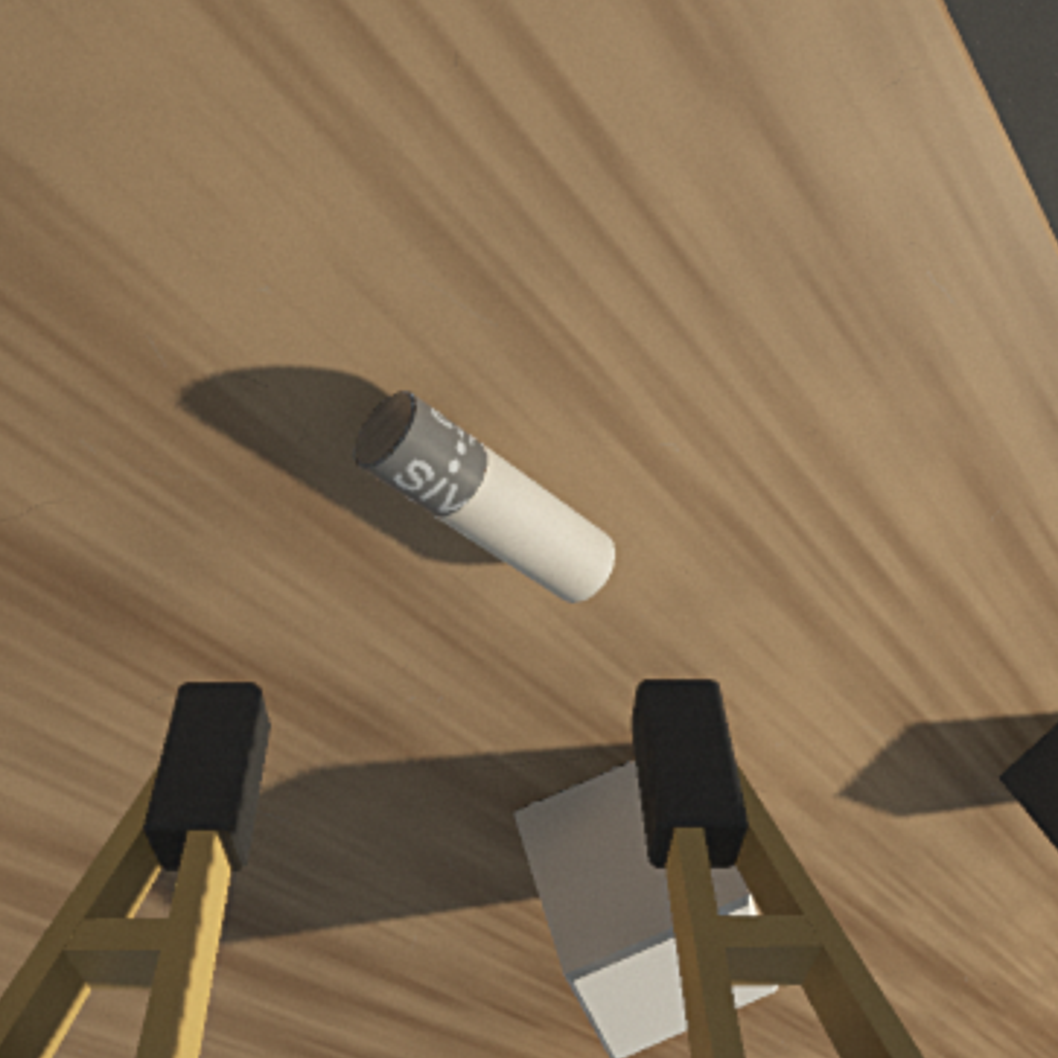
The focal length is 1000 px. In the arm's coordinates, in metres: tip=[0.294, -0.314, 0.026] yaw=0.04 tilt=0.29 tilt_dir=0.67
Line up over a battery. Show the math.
Battery: pixel (482, 496)
Where the gripper would land: (385, 471)
Gap right in the picture ≈ 0.013 m
Gap up in the picture ≈ 0.002 m
Picture right, in the arm's axes = (cos(yaw), sin(yaw)) = (cos(0.04), sin(0.04)) = (0.999, 0.040)
Picture up, in the arm's axes = (-sin(yaw), cos(yaw)) = (-0.040, 0.999)
Move = gap right · picture right + gap up · picture up = 0.013 · (0.999, 0.040) + 0.002 · (-0.040, 0.999) = (0.013, 0.003) m
New position = tip + move = (0.294, -0.314) + (0.013, 0.003) = (0.307, -0.311) m
Length of the move = √(0.013² + 0.003²) = 0.013 m
Lined up already (within 0.02 m)? 0.013 < 0.02, so yes
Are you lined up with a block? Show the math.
Block: pixel (616, 910)
Where the gripper would land: (385, 471)
Gap right in the picture ≈ 0.035 m
Gap up in the picture ≈ -0.091 m
Picture right, in the arm's axes = (cos(yaw), sin(yaw)) = (cos(0.04), sin(0.04)) = (0.999, 0.040)
Picture up, in the arm's axes = (-sin(yaw), cos(yaw)) = (-0.040, 0.999)
Move = gap right · picture right + gap up · picture up = 0.035 · (0.999, 0.040) + (-0.091) · (-0.040, 0.999) = (0.039, -0.090) m
New position = tip + move = (0.294, -0.314) + (0.039, -0.090) = (0.333, -0.404) m
Length of the move = √(0.039² + (-0.090)²) = 0.098 m
Lined up (within 0.02 m)? 0.098 ≥ 0.02, so no
